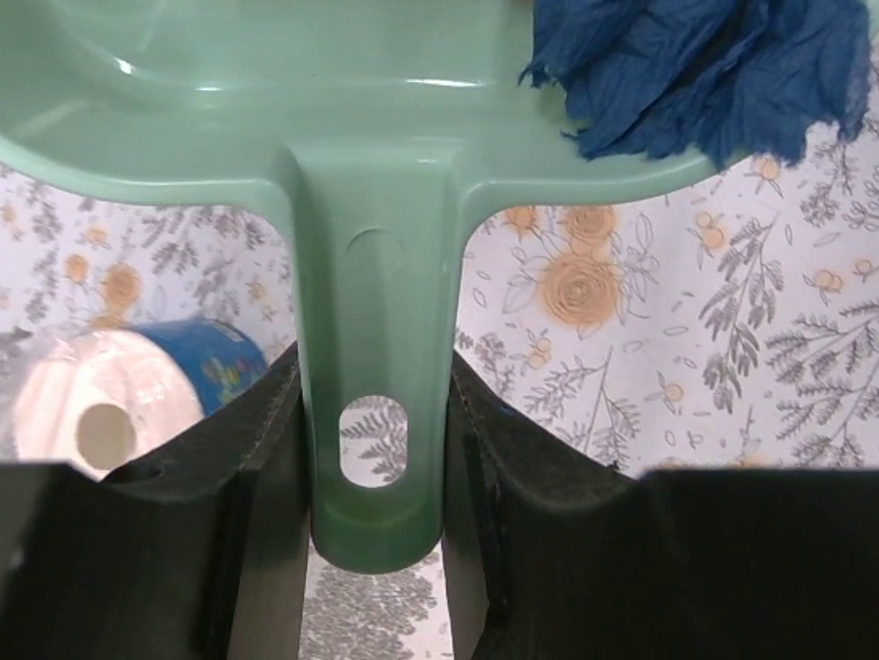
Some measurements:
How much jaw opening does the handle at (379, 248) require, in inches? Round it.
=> about 1 in
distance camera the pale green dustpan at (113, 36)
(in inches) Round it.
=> about 4 in
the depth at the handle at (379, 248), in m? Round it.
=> about 0.10 m
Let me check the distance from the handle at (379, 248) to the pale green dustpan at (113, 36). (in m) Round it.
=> about 0.06 m
